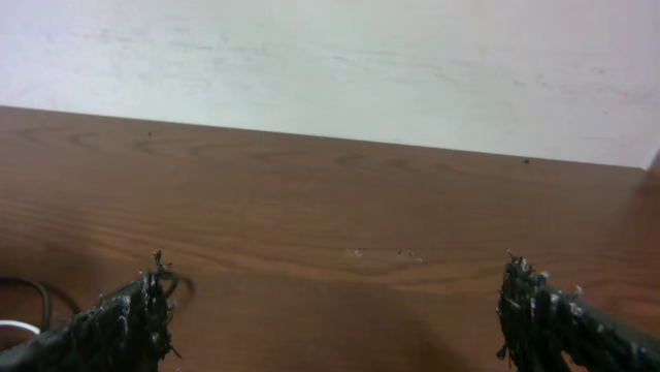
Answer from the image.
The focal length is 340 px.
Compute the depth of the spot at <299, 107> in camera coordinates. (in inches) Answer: about 23.3in
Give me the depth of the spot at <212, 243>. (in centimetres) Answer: about 35.4cm
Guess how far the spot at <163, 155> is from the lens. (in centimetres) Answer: about 51.4cm
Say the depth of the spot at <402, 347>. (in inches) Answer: about 10.5in
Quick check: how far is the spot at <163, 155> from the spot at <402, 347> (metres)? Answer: about 0.436m
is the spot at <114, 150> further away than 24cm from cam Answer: yes
